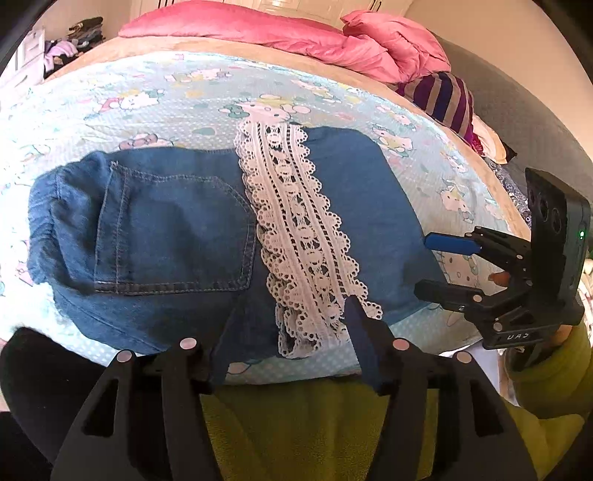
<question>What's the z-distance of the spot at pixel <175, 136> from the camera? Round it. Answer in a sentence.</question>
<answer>Its depth is about 8 inches.</answer>
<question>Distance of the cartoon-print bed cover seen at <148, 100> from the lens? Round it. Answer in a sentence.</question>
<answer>It's roughly 9 inches from the lens.</answer>
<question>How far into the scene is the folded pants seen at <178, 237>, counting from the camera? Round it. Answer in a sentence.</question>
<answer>I'd estimate 5 inches.</answer>
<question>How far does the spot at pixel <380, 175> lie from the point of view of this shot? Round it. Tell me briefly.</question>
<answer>Approximately 9 inches.</answer>
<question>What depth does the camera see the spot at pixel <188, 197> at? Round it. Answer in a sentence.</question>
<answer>The spot at pixel <188, 197> sits about 6 inches away.</answer>
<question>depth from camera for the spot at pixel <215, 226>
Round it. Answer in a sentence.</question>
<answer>Its depth is about 6 inches.</answer>
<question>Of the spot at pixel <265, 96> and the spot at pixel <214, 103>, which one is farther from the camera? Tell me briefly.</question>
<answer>The spot at pixel <265, 96>.</answer>
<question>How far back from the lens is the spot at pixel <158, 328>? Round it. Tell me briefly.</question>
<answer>Close to 4 inches.</answer>
